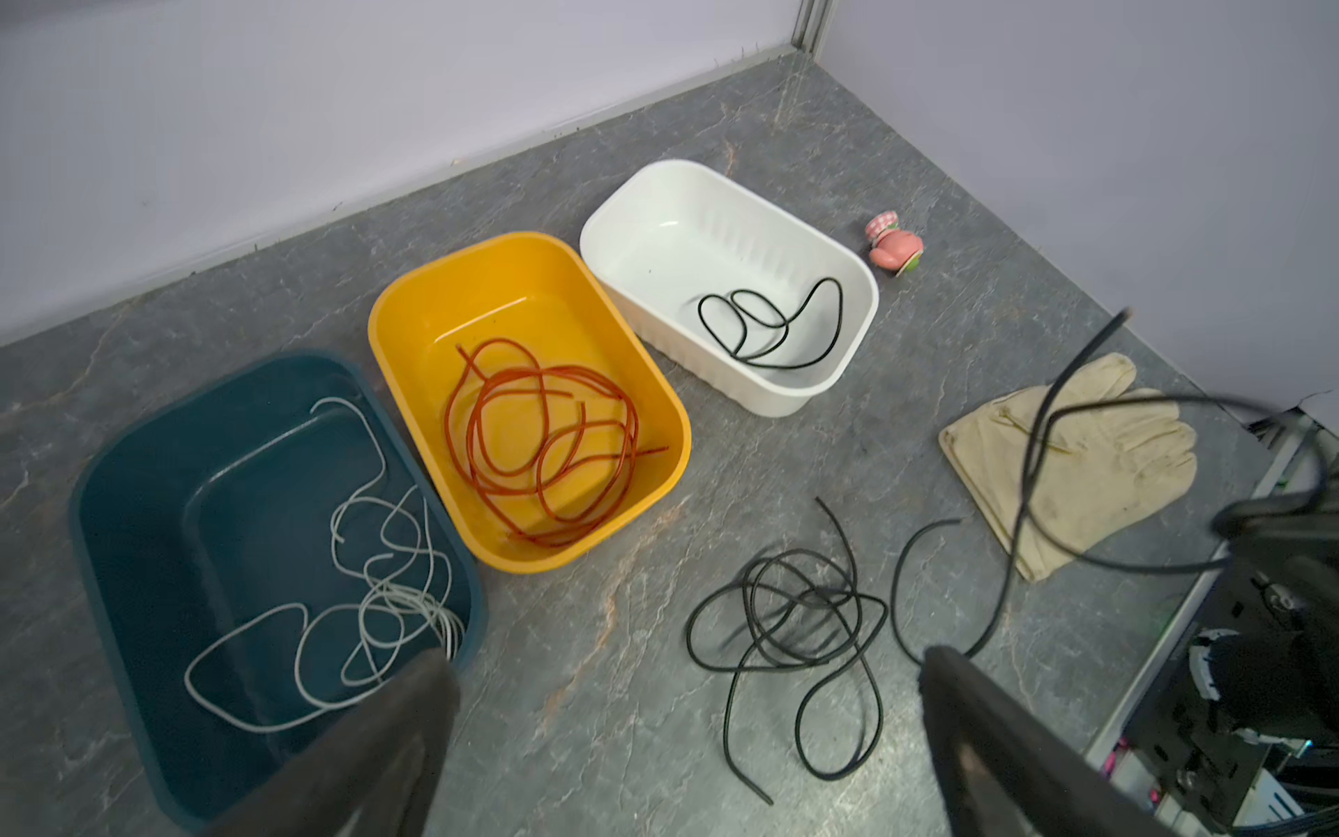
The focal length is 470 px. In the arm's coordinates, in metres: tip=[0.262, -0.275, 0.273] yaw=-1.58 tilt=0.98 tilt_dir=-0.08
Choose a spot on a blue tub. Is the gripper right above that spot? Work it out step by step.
Blue tub: at (144, 508)
Spot straight below the gripper: (634, 691)
Error right in the image: about -0.322 m
Error up in the image: about 0.100 m
Image right, in the arm's axes = (cos(yaw), sin(yaw)) = (cos(-1.58), sin(-1.58)) = (-0.009, -1.000)
Image up, in the arm's axes = (-sin(yaw), cos(yaw)) = (1.000, -0.009)
Move = error right * image right + error up * image up = -0.322 * (-0.009, -1.000) + 0.100 * (1.000, -0.009) = (0.103, 0.321) m
New position = tip + move = (0.262, -0.275) + (0.103, 0.321) = (0.365, 0.046) m
Length of the move = sqrt(0.103^2 + 0.321^2) = 0.337 m
Lined up (within 0.02 m)? 0.337 >= 0.02, so no
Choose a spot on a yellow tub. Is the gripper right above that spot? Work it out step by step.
Yellow tub: at (406, 319)
Spot straight below the gripper: (634, 691)
Error right in the image: about -0.189 m
Error up in the image: about 0.241 m
Image right, in the arm's axes = (cos(yaw), sin(yaw)) = (cos(-1.58), sin(-1.58)) = (-0.009, -1.000)
Image up, in the arm's axes = (-sin(yaw), cos(yaw)) = (1.000, -0.009)
Move = error right * image right + error up * image up = -0.189 * (-0.009, -1.000) + 0.241 * (1.000, -0.009) = (0.243, 0.187) m
New position = tip + move = (0.262, -0.275) + (0.243, 0.187) = (0.505, -0.088) m
Length of the move = sqrt(0.243^2 + 0.187^2) = 0.307 m
Lined up (within 0.02 m)? 0.307 >= 0.02, so no
